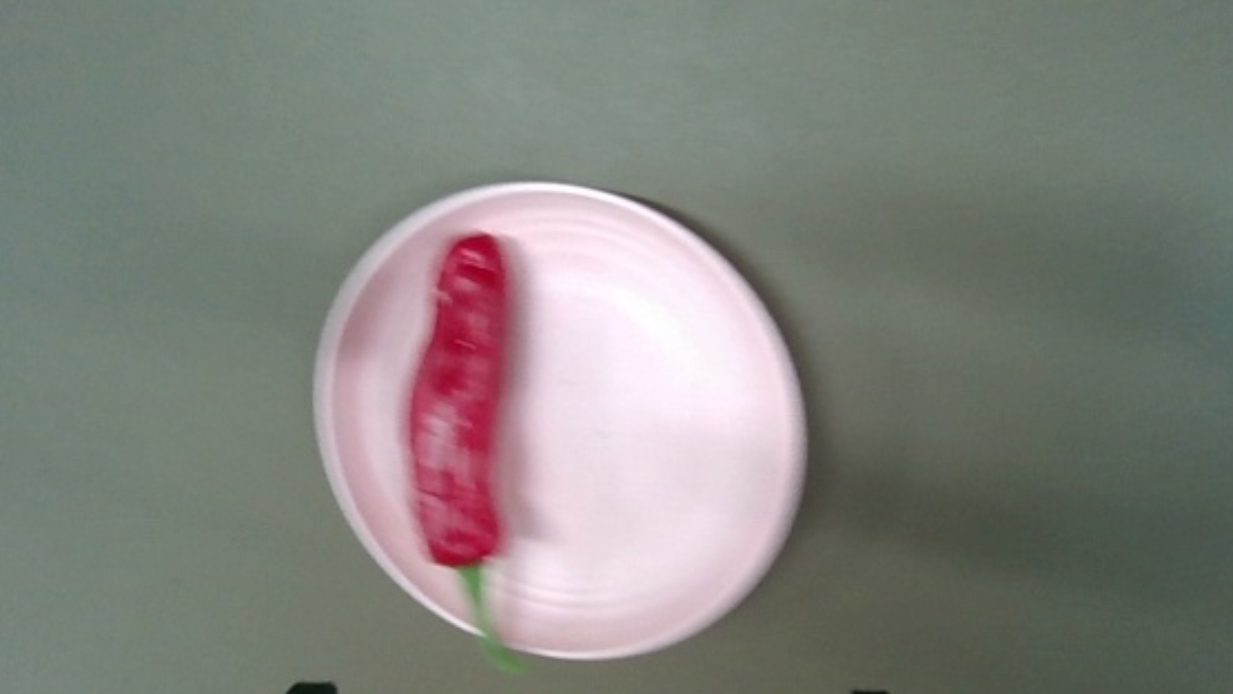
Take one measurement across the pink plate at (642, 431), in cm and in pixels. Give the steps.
Real size ≈ 19.8 cm
Opposite edges: (559, 187), (559, 657)
Apparent size = 657 − 187 = 470 px
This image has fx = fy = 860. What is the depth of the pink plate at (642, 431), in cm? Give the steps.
Distance = focal length × real size ÷ apparent size = 860 × 19.8 ÷ 470 = 36.2 cm
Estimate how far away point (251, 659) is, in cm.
43.8
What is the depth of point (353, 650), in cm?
42.4
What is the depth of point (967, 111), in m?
0.303
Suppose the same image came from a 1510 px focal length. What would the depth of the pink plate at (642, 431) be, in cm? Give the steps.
Distance = focal length × real size ÷ apparent size = 1510 × 19.8 ÷ 470 = 63.6 cm
